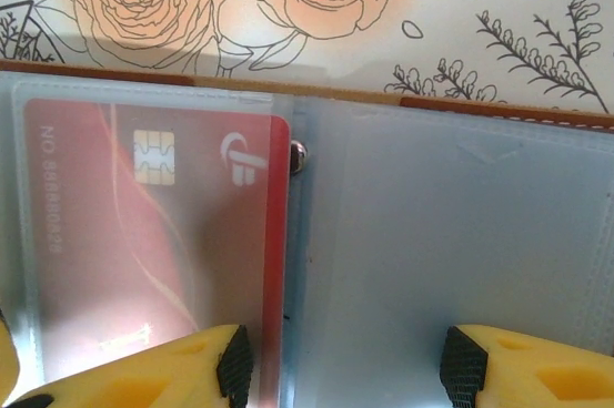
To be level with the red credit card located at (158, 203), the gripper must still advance 10 mm.
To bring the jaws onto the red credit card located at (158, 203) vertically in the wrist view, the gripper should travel 29 mm up.
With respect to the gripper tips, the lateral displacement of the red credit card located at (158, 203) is 40 mm left.
